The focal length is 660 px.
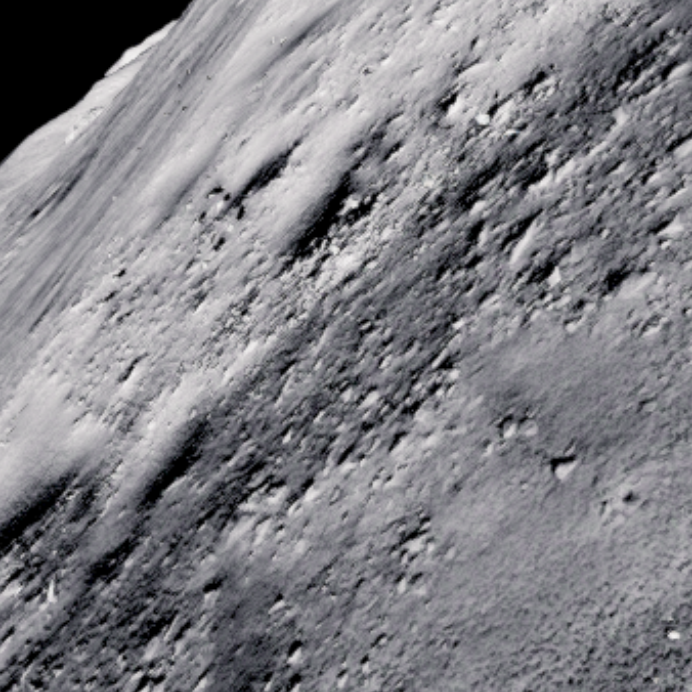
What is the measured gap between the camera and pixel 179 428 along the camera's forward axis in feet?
10.3

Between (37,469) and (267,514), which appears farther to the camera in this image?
(37,469)

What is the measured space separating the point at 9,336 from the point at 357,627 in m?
7.60

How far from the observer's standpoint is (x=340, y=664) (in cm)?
152

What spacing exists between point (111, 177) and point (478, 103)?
29.6 feet

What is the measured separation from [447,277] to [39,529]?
2550 millimetres

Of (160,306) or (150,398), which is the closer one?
(150,398)

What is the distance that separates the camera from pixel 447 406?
1.80 m

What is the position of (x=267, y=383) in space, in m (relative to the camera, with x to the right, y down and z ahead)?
(-0.33, 0.14, 2.79)

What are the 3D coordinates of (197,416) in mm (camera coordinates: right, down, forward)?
(-679, 295, 3098)

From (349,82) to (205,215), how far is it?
4.38 ft

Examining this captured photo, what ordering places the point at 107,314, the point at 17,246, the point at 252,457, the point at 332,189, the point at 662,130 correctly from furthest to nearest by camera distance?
the point at 17,246
the point at 107,314
the point at 332,189
the point at 252,457
the point at 662,130

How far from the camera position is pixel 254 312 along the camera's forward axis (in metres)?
3.26

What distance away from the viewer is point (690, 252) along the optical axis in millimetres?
1485

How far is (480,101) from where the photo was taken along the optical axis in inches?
115

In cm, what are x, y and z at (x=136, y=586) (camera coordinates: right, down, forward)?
(-73, 80, 246)

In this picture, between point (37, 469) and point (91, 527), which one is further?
point (37, 469)

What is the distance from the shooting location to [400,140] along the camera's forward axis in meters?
3.22

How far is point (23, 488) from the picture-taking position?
3939 mm

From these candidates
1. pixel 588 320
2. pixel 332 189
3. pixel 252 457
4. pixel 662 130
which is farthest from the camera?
pixel 332 189

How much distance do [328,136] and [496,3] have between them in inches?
47.9

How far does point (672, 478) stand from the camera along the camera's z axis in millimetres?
1199

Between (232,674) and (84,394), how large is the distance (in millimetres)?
2733
